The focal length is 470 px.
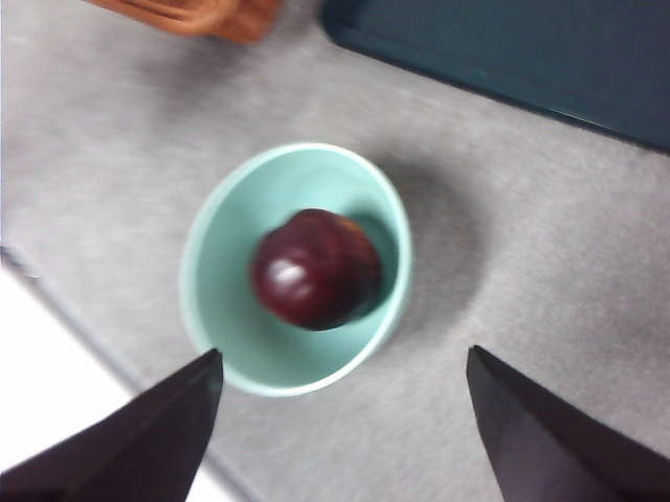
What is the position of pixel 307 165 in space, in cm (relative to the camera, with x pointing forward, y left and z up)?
(24.9, 1.9, 4.4)

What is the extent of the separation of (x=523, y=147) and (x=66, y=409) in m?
0.346

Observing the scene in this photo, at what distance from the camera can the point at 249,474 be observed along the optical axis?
0.875 ft

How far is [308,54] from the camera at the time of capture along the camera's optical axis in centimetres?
31.8

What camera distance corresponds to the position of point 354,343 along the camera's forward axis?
0.241m

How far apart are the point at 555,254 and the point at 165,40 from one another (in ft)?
1.095

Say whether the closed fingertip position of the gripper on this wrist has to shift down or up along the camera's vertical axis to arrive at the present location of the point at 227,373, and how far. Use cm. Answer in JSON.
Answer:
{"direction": "down", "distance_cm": 2.9}

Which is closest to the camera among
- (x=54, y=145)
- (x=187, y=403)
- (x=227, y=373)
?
(x=187, y=403)

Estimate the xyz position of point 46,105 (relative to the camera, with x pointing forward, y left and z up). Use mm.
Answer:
(425, 266, 130)

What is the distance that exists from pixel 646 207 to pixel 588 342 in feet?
0.221

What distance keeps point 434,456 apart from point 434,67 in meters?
0.209

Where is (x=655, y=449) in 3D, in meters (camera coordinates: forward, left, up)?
(0.195, -0.129, -0.083)

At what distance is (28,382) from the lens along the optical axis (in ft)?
1.177

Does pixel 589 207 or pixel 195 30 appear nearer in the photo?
pixel 589 207

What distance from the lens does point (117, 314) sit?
0.333 m

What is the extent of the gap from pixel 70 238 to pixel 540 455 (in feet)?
1.252

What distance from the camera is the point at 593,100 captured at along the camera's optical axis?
23.3 centimetres

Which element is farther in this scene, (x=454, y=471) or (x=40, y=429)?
(x=40, y=429)

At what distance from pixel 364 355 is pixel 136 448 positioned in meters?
0.130

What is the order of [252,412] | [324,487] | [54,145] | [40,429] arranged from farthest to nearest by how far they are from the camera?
1. [54,145]
2. [40,429]
3. [252,412]
4. [324,487]

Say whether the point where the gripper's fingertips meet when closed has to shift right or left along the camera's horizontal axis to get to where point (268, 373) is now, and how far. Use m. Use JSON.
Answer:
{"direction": "left", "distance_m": 0.037}

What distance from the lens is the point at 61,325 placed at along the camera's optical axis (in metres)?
0.359

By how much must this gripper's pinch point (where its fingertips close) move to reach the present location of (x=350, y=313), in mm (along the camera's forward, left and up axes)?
(106, -2, -1)

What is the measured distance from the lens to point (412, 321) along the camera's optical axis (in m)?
0.249

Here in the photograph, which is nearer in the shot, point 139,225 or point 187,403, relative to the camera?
point 187,403

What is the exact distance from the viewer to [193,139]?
0.343m

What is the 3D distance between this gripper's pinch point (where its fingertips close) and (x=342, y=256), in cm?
10.0
